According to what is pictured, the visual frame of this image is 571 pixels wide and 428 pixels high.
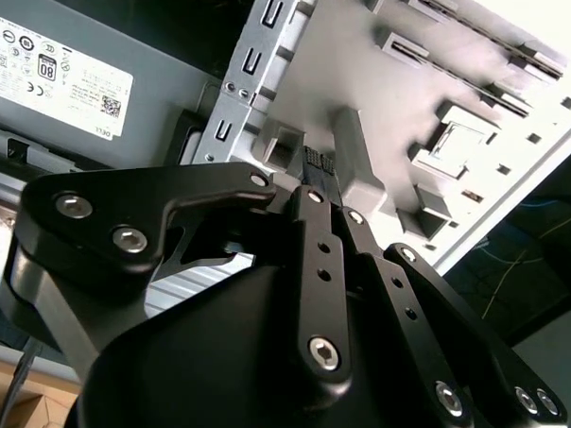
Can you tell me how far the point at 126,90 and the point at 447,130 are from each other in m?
0.278

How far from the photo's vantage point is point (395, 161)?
0.377 meters

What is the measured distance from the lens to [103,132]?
21.0cm

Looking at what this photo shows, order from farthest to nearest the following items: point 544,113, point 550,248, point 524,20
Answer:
point 550,248
point 544,113
point 524,20

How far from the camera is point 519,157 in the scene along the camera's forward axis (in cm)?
37.6

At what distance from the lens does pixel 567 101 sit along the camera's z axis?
34.7cm

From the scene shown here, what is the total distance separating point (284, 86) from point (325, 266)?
28.2 cm

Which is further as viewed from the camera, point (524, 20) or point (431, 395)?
point (524, 20)

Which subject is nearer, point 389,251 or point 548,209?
point 389,251

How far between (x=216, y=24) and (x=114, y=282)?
0.246 m

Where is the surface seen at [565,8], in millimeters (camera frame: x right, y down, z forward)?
(227, -167, 298)

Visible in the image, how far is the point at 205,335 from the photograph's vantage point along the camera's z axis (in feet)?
0.218

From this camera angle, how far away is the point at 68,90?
0.644 ft

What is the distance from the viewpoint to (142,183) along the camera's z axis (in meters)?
0.091

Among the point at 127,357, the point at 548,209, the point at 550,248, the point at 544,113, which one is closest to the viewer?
the point at 127,357

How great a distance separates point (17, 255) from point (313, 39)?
0.975 feet

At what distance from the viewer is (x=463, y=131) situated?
343 millimetres

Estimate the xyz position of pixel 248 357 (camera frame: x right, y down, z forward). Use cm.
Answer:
(-0.7, 2.6, 6.7)

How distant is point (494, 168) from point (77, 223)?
411mm

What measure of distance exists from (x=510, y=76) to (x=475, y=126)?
0.161ft

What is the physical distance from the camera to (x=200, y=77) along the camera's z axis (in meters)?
0.189

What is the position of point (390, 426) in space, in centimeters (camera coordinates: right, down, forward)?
(1.9, 3.8, 6.7)

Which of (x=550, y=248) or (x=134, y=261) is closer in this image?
(x=134, y=261)
